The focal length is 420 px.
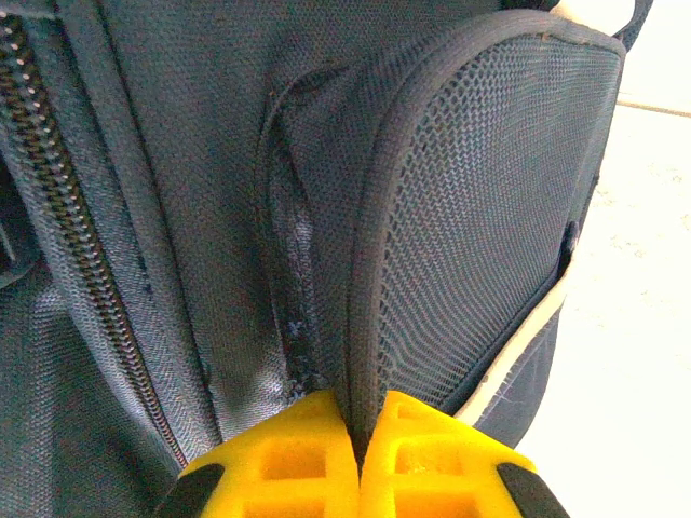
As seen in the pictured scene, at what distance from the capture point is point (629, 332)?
0.529 meters

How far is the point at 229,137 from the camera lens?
0.087 meters

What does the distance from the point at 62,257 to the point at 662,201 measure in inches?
26.30

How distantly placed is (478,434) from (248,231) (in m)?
0.062

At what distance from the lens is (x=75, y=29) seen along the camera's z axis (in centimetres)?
6.5

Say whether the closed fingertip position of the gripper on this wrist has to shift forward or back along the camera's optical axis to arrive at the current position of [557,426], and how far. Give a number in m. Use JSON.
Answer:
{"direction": "forward", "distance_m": 0.449}

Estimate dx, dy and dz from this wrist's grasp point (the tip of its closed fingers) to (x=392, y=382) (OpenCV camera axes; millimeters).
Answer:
(9, -8, -4)

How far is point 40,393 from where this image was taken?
0.295 ft

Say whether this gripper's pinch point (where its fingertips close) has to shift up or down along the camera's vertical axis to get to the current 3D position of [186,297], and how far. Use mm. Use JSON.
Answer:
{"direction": "up", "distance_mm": 26}

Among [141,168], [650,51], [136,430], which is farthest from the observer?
[650,51]

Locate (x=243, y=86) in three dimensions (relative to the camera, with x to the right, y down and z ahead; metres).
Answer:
(-0.021, -0.036, 0.087)

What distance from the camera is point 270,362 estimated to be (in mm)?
106

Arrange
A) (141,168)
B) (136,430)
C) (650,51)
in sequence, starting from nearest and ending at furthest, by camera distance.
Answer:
1. (141,168)
2. (136,430)
3. (650,51)

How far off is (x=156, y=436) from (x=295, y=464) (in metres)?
0.053

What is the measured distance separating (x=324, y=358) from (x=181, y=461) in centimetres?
5.4

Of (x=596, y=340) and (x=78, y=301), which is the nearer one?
(x=78, y=301)

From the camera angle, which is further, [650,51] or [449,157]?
[650,51]

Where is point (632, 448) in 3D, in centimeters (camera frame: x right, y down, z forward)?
(34.6, 22.6, 50.1)

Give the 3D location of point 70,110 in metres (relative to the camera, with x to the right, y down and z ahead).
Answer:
(-0.045, -0.024, 0.069)

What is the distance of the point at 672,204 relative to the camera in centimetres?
54.1

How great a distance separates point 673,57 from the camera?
1.617ft

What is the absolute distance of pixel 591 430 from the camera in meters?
0.524

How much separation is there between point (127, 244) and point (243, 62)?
0.143ft

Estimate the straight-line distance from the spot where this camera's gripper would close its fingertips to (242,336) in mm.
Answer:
31

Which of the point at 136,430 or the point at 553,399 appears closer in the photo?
the point at 136,430

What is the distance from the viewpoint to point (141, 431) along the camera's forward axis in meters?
0.107
